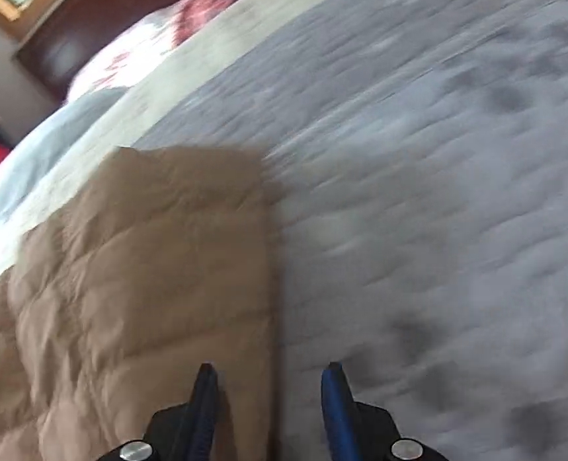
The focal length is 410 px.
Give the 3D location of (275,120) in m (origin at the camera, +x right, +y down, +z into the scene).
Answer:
(-0.005, -0.069, 0.249)

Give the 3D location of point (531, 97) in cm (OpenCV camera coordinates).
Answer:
(11.1, -6.3, 15.2)

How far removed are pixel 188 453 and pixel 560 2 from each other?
0.894 ft

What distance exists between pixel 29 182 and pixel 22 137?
6.798 ft

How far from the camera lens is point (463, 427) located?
0.108 metres

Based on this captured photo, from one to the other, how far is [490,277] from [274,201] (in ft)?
0.387

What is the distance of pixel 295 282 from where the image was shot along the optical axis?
0.582 ft

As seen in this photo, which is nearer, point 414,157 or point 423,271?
point 423,271

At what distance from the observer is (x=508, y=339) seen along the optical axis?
11.4cm

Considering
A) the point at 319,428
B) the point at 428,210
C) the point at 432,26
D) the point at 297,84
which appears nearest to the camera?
the point at 319,428

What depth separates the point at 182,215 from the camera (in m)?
0.180

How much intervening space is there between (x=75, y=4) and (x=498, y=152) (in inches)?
104.82

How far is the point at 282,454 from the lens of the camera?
0.451 ft

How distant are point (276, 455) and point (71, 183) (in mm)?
434

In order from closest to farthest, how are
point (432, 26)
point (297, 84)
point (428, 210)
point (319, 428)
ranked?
point (319, 428), point (428, 210), point (432, 26), point (297, 84)

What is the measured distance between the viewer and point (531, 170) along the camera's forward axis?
13.7 centimetres

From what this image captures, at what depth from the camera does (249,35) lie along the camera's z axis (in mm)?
362

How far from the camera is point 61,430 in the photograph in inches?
5.80

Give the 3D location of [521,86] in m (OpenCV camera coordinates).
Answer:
(0.110, -0.069, 0.158)

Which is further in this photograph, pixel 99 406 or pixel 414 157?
pixel 414 157

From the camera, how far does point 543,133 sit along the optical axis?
0.463ft

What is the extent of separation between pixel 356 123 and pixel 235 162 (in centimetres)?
6.8
